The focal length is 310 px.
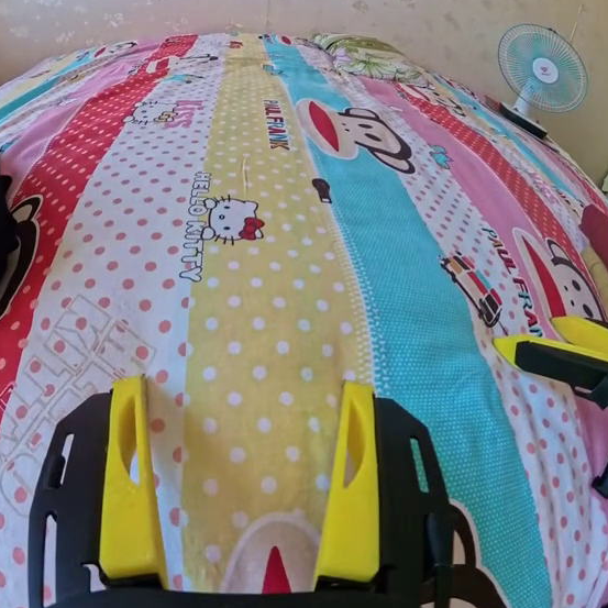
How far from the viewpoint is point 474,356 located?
0.25 meters

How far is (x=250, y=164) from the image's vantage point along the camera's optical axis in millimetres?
353

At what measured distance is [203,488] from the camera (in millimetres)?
135

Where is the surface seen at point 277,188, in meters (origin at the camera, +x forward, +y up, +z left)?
(0.329, 0.124, 0.025)

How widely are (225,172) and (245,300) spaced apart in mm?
187

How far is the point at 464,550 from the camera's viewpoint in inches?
5.55

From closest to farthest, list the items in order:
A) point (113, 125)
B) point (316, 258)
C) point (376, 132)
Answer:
point (316, 258) → point (113, 125) → point (376, 132)

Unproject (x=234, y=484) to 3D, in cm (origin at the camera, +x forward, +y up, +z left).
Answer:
(14.1, -9.3, 3.5)

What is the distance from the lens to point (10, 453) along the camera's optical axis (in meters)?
0.12

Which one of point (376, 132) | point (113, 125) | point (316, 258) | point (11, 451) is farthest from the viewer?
point (376, 132)

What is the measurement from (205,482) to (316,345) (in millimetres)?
114

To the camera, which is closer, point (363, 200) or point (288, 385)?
point (288, 385)

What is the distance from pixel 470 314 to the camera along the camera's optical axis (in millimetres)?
284

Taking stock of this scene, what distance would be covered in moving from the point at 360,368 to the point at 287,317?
0.06 meters

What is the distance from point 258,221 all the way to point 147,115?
32.6cm

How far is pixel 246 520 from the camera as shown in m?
0.13

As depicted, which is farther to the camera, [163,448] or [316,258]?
[316,258]

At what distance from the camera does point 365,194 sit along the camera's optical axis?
36.9 centimetres

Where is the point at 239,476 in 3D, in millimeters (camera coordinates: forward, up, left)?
(144, -90, 33)

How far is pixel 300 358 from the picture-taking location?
0.661 feet

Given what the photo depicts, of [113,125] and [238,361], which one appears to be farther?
[113,125]

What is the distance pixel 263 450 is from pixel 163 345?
0.09 meters

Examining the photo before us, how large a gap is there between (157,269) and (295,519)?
19.9 centimetres
